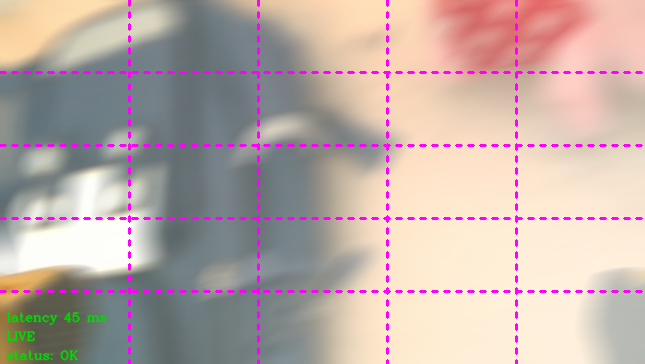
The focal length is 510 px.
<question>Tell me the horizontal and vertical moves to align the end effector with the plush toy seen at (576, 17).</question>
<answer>Right: 4.2 inches and up: 0.3 inches.</answer>
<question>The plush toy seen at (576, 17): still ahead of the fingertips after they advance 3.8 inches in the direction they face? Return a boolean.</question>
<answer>True</answer>
